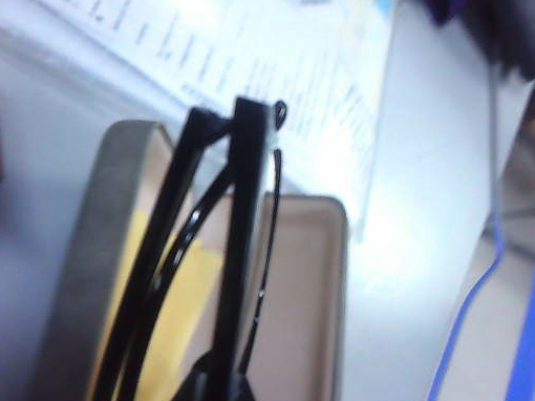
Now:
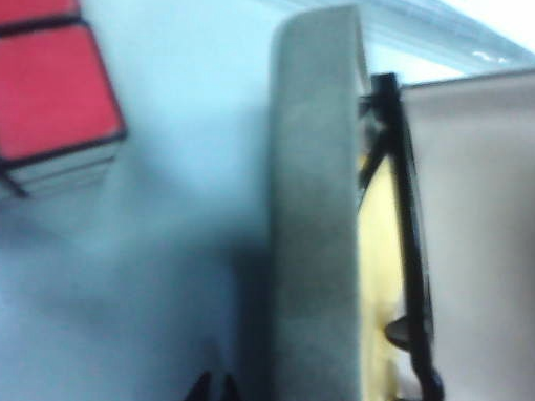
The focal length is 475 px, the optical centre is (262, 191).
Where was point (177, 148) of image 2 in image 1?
[38, 216]
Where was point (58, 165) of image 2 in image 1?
out of view
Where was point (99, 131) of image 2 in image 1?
out of view
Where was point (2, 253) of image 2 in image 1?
out of view
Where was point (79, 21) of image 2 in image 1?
out of view
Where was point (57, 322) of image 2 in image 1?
out of view
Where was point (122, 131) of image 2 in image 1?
out of view
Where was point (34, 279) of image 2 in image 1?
out of view
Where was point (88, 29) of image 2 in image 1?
out of view
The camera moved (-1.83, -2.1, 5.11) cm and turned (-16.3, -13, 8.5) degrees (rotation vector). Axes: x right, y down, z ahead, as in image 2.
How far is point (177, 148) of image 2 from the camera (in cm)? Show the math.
Same point in image 1: (38, 216)
Lens distortion: small
With the camera's turn undone = (38, 216) rotated by (16.3, 13, -8.5) degrees = (153, 106)
Shift in y = 106 - 148 = -42 px
Pixels from centre = 106 - 191 = -85 px
Depth = (focal length × move down - pixels from centre × move ahead) / shift = (475 × (-2.1) - (-85) × 5.11) / (-42) = (-997.5 - (-434.35)) / (-42) = -563.15 / (-42) = 13.4 cm
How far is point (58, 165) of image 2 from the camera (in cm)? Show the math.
Same point in image 1: out of view, so can't triangulate
Depth by eye ≈ 7.6 cm
